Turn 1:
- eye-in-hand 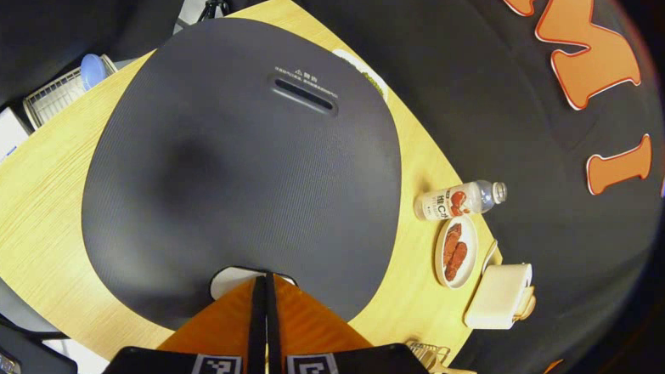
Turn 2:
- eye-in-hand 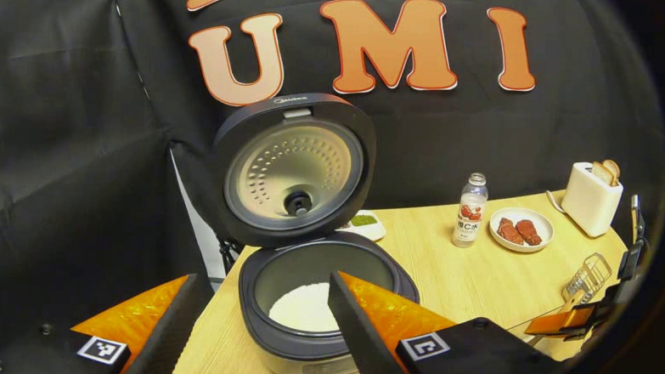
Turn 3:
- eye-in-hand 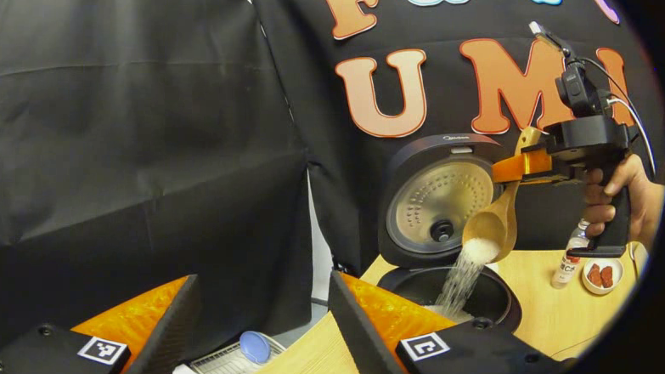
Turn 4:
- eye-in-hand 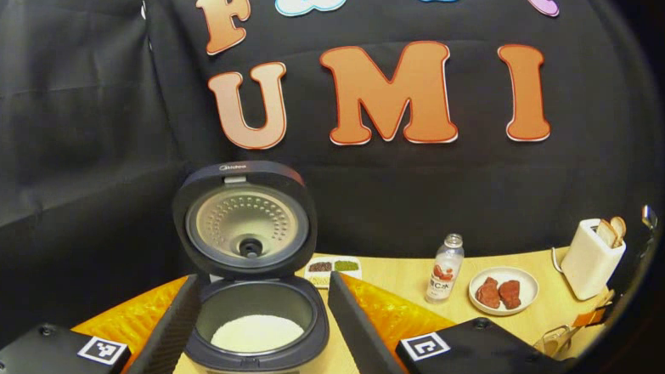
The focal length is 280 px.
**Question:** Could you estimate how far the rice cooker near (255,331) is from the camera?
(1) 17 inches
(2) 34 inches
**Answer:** (1)

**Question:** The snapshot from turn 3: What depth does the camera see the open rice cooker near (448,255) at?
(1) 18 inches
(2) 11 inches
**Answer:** (1)

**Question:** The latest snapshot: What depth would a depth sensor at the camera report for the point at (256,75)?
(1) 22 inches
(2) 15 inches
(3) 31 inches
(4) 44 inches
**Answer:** (3)

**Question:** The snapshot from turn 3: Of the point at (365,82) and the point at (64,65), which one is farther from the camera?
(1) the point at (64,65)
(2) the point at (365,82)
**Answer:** (2)

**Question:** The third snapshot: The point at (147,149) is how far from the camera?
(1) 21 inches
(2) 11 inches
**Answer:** (1)

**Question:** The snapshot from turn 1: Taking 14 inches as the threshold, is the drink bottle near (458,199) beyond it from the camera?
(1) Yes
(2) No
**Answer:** (1)

